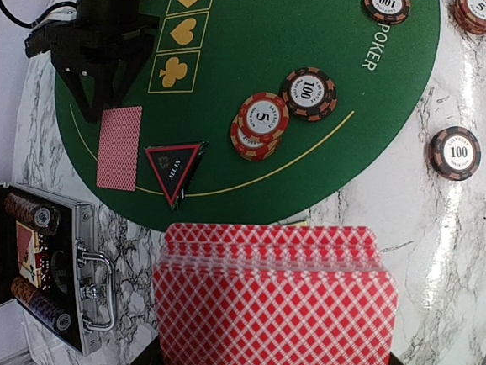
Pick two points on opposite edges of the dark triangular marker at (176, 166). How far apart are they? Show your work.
True size ≈ 4.7 cm
Opposite edges: (175, 145), (179, 198)
Apparent size = √((179 − 175)² + (198 − 145)²) = 53 px
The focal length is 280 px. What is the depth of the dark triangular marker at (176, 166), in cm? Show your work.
Distance from the camera = focal length × true size ÷ apparent size = 280 × 4.7 ÷ 53 = 24.8 cm
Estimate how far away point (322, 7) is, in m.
0.21
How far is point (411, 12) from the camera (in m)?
0.18
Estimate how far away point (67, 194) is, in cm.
31.1
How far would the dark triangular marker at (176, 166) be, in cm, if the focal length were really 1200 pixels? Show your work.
Distance from the camera = focal length × true size ÷ apparent size = 1200 × 4.7 ÷ 53 = 106.4 cm
